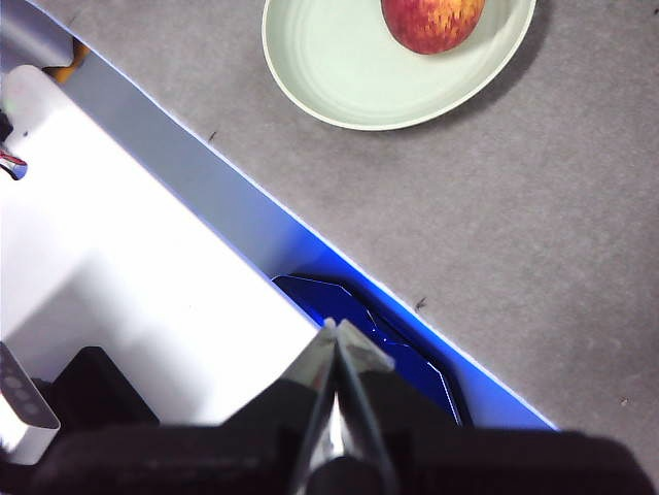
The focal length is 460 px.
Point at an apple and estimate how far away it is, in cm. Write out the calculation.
Position in the image: (428, 26)
Edge pixels: (388, 27), (474, 27)
Span in the image = 474 - 388 = 86 px
Physical span ≈ 5.7 cm
Distance = focal length · physical span / span in the image = 460 · 5.7 / 86 = 30.5 cm
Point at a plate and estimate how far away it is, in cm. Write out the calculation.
Position in the image: (335, 59)
Edge pixels: (268, 65), (505, 65)
Span in the image = 505 - 268 = 237 px
Physical span ≈ 17.3 cm
Distance = focal length · physical span / span in the image = 460 · 17.3 / 237 = 33.6 cm
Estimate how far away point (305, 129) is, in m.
0.366
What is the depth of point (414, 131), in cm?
34.0
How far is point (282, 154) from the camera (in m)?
0.367
